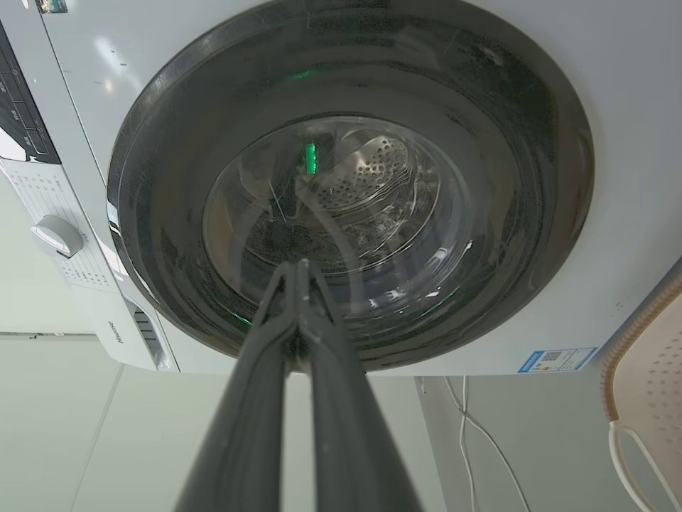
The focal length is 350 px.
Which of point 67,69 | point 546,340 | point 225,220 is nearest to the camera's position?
point 67,69

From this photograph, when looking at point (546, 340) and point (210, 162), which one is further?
point (546, 340)

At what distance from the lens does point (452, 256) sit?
1.508 ft

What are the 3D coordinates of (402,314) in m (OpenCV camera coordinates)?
(0.087, 0.083, 0.521)

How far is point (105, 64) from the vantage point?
28.9cm

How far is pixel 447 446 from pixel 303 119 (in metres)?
1.37

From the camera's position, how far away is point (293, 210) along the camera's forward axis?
457 millimetres

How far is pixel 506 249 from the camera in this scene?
1.396 ft

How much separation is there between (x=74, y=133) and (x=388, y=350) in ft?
1.60

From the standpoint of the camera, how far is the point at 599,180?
0.41 m

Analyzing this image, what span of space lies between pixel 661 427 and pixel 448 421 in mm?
941

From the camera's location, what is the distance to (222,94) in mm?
281

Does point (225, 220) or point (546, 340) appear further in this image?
point (546, 340)

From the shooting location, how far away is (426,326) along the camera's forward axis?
0.52 m

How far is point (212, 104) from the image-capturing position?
0.28 m

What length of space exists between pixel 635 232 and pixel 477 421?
2.747 feet

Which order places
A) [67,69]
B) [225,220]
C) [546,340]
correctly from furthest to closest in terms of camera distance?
[546,340], [225,220], [67,69]

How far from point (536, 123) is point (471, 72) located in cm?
8.1

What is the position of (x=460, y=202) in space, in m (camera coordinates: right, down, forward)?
(0.131, -0.060, 0.409)

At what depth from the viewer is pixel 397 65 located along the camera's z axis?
28.5 cm

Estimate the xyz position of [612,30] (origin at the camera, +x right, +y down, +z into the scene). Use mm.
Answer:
(228, -190, 314)

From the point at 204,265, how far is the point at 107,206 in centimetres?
13.3

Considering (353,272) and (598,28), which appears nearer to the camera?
(598,28)
